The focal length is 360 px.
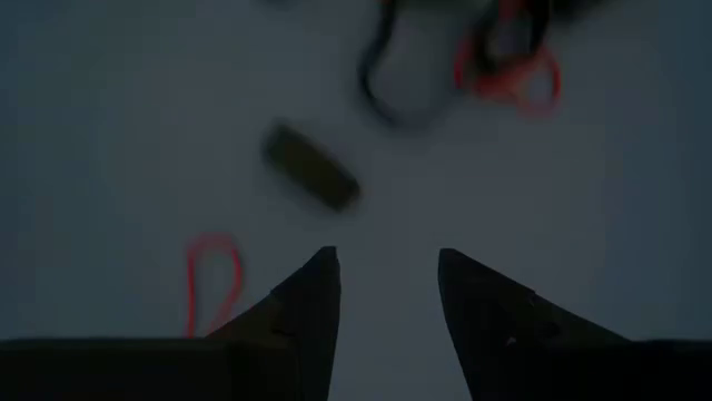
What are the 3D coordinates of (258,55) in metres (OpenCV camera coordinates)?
(-0.054, -0.080, 0.194)

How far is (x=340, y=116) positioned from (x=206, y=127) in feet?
0.239

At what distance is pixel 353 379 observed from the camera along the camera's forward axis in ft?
0.685

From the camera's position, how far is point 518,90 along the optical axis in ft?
0.700

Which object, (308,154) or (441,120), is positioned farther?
(441,120)

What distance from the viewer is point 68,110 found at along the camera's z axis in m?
0.184

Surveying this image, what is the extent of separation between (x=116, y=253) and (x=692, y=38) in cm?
36.6

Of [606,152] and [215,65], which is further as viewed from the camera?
[606,152]

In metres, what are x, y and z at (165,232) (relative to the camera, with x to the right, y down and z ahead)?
(-0.104, 0.015, 0.193)

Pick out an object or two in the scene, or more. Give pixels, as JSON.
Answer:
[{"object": "short black rubber band", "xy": [312, 167]}]

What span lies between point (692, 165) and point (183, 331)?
0.327m

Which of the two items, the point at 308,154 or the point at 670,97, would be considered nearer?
the point at 308,154

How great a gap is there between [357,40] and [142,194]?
0.143 meters

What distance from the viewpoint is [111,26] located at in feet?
0.606

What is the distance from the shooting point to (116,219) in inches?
7.45

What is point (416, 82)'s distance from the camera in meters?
0.206

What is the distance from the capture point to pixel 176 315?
195 millimetres

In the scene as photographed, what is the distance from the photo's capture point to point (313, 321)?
2.72 inches
